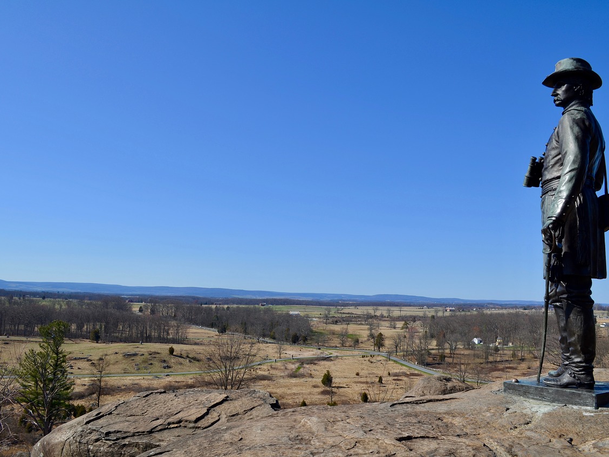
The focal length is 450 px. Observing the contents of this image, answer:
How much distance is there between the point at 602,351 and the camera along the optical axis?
118 feet

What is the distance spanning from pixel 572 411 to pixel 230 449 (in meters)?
4.14

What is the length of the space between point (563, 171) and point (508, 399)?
3.32 meters

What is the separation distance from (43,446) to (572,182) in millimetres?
9694

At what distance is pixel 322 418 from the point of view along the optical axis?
5541 mm

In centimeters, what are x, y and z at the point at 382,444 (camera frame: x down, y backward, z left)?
(223, -460, -80)

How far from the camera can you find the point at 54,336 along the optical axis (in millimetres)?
37552

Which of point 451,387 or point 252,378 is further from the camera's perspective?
point 252,378

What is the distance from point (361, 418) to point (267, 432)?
1.16m

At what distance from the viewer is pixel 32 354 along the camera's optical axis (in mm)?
34960

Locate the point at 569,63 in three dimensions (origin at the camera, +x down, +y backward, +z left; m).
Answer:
(-2.53, -6.81, -4.07)

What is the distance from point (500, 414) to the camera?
5.55m

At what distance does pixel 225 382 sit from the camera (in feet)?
107

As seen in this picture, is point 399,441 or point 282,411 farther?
point 282,411

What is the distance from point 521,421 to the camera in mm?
5286

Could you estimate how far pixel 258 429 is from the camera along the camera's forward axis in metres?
5.36

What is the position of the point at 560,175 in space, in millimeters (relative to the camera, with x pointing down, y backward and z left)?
(-776, -6526, -3768)

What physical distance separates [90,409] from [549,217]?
130ft

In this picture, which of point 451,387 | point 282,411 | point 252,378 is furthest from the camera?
point 252,378

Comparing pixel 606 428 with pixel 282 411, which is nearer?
pixel 606 428

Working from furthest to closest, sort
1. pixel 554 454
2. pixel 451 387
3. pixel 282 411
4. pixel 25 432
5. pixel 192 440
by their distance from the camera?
pixel 25 432
pixel 451 387
pixel 282 411
pixel 192 440
pixel 554 454

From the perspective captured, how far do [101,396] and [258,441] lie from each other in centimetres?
4734

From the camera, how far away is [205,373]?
52811 mm
